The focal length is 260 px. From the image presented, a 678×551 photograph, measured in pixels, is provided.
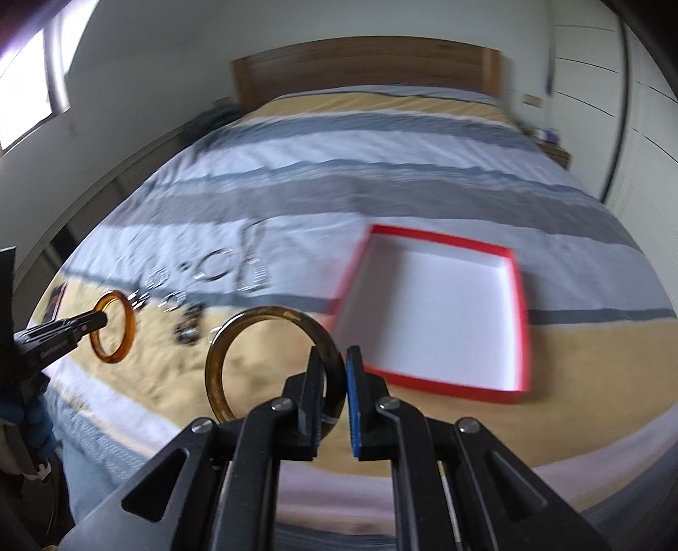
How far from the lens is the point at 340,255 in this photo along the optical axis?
0.37 metres

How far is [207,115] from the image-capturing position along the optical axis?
1484mm

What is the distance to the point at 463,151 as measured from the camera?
0.64 m

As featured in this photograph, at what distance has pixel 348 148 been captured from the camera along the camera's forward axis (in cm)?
67.9

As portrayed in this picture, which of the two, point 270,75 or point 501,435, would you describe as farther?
point 270,75

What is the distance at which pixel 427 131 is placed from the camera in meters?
0.80

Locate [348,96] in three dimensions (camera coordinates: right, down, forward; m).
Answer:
(0.074, -1.024, 1.135)

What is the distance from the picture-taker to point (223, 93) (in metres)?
1.47

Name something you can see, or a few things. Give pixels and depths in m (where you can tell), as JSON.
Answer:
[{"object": "wooden headboard", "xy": [365, 68], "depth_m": 1.240}, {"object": "bead bracelet", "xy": [189, 329]}, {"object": "dark brown bangle", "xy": [220, 352]}]

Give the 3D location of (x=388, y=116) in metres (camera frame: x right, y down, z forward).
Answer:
(0.242, -0.765, 0.982)

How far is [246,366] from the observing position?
0.864 ft

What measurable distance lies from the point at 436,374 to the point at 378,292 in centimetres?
12.4

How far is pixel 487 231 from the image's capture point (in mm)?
369

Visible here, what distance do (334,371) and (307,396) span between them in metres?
0.03

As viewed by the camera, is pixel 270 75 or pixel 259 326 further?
pixel 270 75

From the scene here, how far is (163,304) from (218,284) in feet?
0.34

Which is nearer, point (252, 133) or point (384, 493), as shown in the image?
point (384, 493)

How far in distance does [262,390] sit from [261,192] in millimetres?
449
